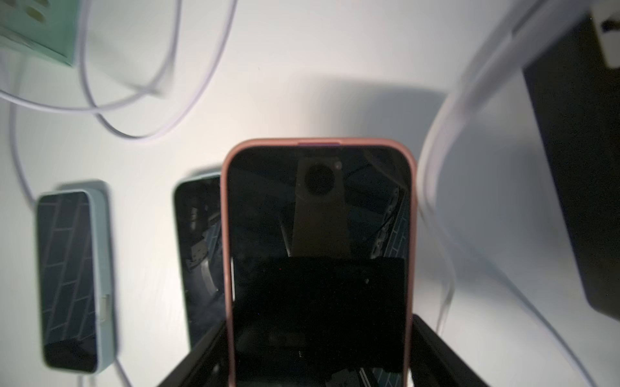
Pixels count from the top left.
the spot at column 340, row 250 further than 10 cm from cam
No.

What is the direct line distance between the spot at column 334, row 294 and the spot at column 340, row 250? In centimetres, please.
Around 1.6 cm.

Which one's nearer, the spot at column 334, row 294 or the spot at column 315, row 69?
The spot at column 334, row 294.

